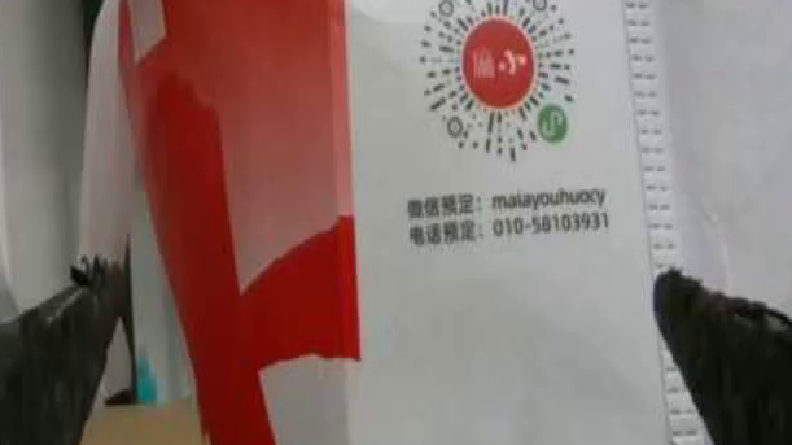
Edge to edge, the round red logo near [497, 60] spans 23 millimetres.
